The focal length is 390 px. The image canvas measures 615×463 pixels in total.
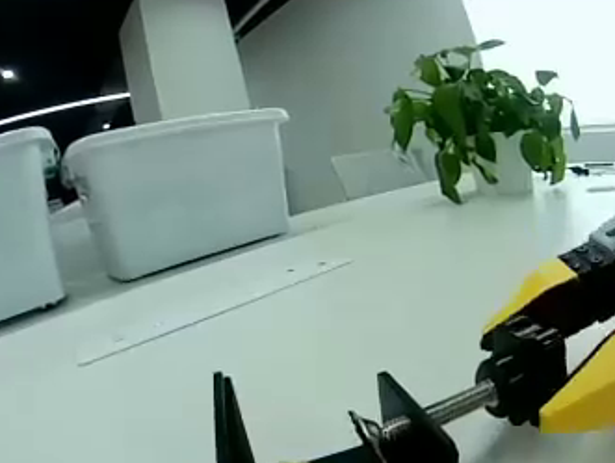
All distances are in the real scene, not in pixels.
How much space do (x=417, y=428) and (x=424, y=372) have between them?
0.333ft

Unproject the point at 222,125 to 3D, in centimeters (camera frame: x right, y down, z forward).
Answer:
(-13.8, -17.9, 63.0)

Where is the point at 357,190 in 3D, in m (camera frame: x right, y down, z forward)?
(0.167, -0.136, 1.294)

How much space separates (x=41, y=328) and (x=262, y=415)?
1.244 ft

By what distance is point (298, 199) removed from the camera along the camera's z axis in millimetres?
4137

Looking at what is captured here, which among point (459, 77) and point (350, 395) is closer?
point (350, 395)

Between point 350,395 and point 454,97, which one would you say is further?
point 454,97

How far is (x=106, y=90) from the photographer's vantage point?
410.5cm

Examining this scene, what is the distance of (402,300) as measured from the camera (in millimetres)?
293

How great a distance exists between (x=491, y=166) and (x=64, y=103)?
4.75 metres

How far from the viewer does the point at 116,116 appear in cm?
446.9

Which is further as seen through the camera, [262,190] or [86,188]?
[262,190]

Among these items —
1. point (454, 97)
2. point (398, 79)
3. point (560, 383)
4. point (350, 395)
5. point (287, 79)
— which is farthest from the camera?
point (287, 79)

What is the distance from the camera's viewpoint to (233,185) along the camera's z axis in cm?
66.4

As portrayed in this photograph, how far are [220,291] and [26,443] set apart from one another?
10.82 inches

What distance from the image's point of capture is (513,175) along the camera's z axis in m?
0.70

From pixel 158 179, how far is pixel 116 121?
4.68 metres

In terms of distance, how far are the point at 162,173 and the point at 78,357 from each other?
36.5cm

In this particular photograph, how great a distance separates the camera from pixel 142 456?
147mm

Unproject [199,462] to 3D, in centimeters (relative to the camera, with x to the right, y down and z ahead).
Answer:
(-4.4, 9.7, 14.1)

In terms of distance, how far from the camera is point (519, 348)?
0.11 metres

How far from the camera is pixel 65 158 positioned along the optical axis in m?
0.53

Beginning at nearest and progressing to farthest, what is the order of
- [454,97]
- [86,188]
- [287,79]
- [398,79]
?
[86,188]
[454,97]
[398,79]
[287,79]
